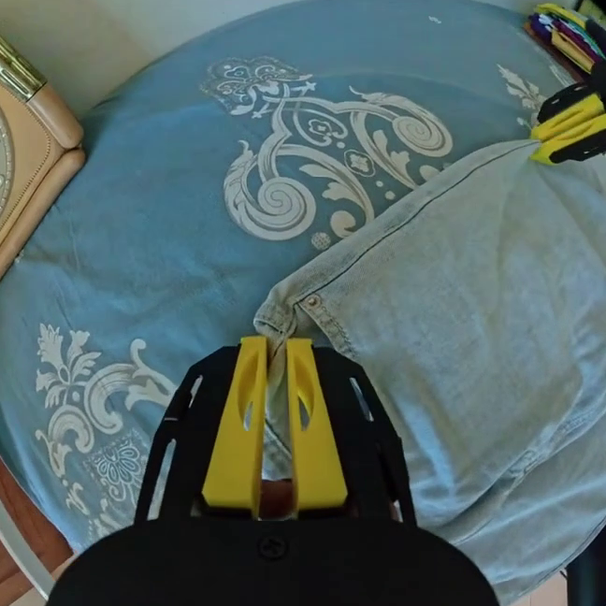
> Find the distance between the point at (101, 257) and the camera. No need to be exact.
0.27 m
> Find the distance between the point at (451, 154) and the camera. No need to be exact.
0.27 m
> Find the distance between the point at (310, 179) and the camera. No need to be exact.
0.27 m
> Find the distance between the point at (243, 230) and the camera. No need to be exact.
0.26 m
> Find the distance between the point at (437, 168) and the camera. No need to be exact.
0.27 m
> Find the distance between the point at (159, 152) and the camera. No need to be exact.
0.28 m
